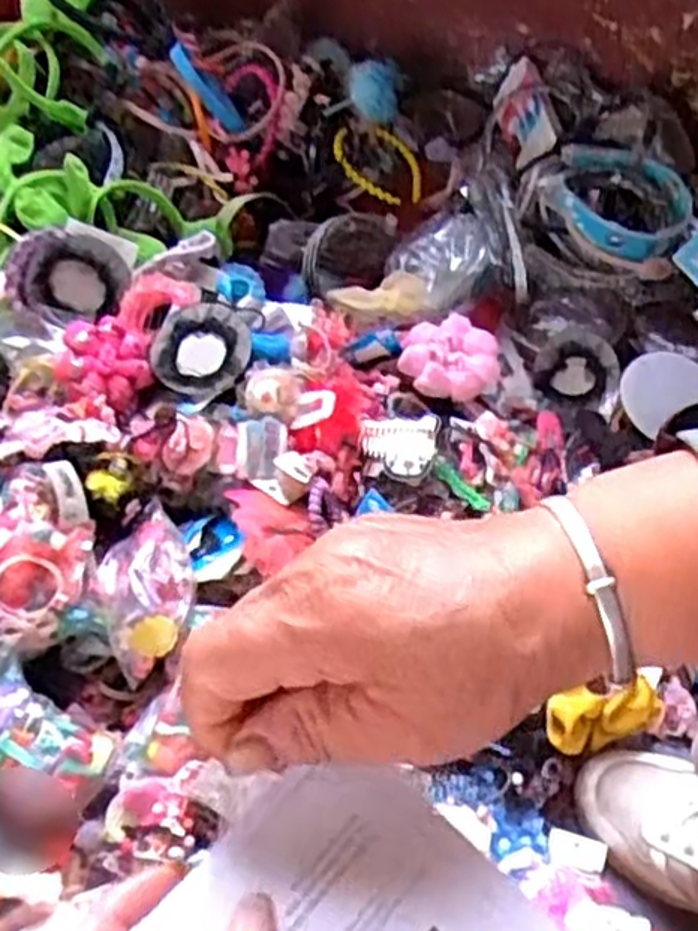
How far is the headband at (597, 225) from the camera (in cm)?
103.2
